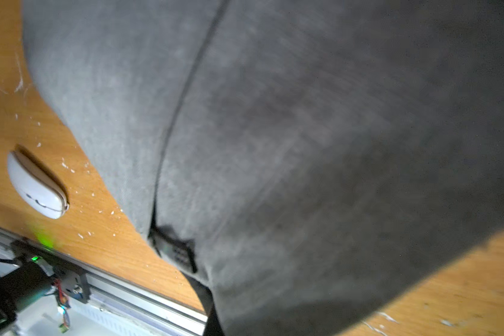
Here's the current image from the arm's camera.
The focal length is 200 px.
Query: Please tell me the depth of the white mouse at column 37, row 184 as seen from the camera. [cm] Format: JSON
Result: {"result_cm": 27.6}
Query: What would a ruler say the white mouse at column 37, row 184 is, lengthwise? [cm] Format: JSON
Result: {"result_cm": 10.5}
